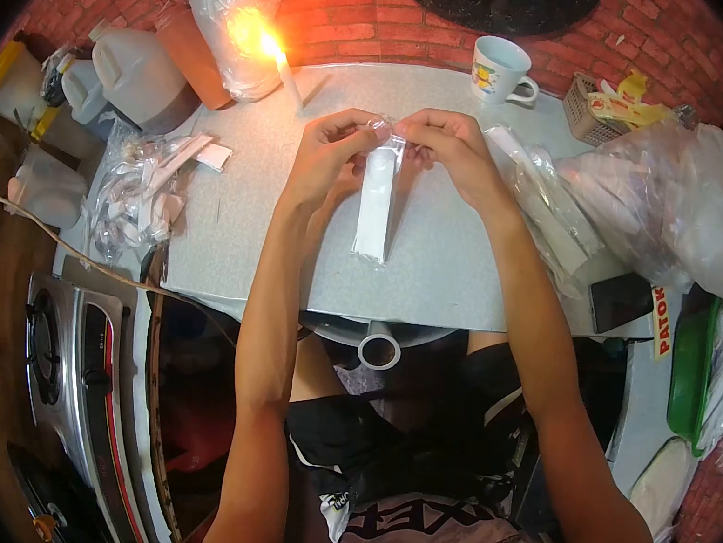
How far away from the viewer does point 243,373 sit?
29.8cm

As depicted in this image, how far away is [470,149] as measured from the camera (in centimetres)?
25.1

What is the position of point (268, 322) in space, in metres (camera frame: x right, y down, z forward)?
(-0.103, 0.055, 0.302)

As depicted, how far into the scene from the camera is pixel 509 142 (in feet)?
1.15

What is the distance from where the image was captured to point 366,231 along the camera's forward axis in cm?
33.0

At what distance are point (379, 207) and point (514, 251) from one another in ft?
0.51

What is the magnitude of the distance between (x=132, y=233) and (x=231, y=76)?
11.66 inches

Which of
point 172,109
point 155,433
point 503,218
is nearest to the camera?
point 503,218

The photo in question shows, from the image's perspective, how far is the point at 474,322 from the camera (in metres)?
0.33

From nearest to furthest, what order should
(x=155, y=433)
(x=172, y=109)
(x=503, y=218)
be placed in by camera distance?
(x=503, y=218) < (x=155, y=433) < (x=172, y=109)

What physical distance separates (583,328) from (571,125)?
34.8 cm

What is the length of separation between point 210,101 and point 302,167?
305mm

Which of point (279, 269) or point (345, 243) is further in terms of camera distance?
point (345, 243)

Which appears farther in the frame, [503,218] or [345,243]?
[345,243]

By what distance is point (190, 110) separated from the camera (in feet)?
1.32

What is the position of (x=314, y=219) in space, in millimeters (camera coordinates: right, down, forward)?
(-61, -66, 359)

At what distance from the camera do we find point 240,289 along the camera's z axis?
14.19 inches

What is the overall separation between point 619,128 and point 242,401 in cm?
67.2

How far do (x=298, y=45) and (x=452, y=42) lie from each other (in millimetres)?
261

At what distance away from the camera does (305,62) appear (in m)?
0.42

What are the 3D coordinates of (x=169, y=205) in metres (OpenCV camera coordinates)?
(-0.303, -0.106, 0.369)

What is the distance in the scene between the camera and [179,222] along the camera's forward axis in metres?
0.39

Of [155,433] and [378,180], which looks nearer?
[378,180]
